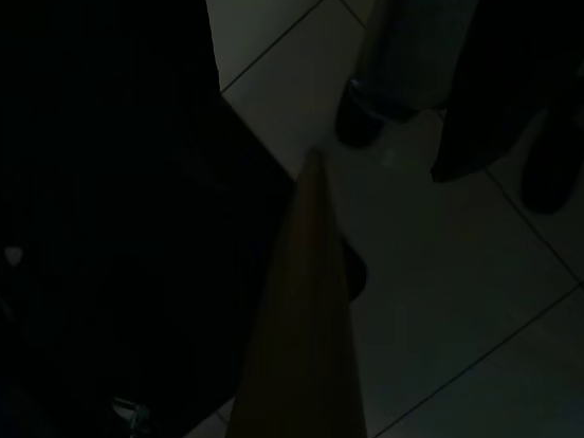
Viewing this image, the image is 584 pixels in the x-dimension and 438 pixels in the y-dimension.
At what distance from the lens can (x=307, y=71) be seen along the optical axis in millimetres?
636

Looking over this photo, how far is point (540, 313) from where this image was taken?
63.8 centimetres

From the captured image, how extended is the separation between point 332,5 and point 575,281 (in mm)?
553

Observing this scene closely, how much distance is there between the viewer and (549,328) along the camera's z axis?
637mm

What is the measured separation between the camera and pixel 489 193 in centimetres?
62.9

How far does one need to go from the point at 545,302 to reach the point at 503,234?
126mm

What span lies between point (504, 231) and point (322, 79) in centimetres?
35.9

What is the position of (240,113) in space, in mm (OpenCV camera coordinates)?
(-79, -162, 652)

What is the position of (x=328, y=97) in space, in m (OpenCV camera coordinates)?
(0.055, -0.183, 0.636)

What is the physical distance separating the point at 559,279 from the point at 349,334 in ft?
1.936

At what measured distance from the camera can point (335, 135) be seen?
25.30 inches

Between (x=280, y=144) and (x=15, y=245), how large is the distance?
0.512 m

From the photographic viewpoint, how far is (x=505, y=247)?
0.634 meters

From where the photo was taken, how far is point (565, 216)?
2.025ft

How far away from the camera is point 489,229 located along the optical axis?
634 millimetres

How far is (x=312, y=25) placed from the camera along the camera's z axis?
0.629 meters

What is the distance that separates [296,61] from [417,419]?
605 millimetres

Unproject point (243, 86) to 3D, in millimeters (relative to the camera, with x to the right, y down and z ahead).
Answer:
(-73, -203, 648)
